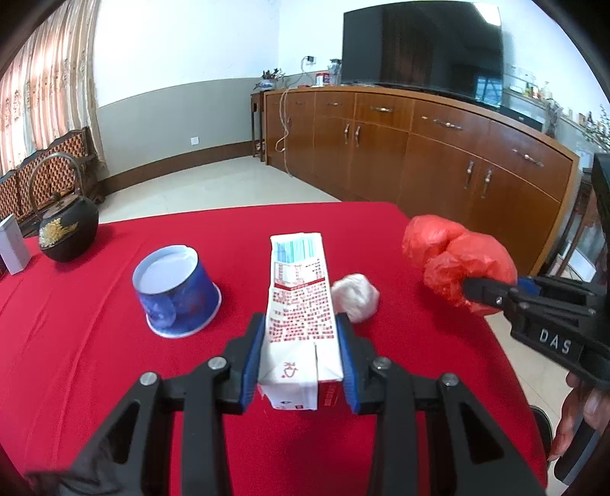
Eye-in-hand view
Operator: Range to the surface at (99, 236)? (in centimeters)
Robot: Approximately 33.3 cm.
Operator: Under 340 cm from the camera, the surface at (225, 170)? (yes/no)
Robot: yes
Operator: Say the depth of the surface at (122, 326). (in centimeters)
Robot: Approximately 18.9 cm.
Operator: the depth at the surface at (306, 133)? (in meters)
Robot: Looks like 1.518 m.
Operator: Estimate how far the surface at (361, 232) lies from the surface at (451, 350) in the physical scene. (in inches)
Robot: approx 8.1 in
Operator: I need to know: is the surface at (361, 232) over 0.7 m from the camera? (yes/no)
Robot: no
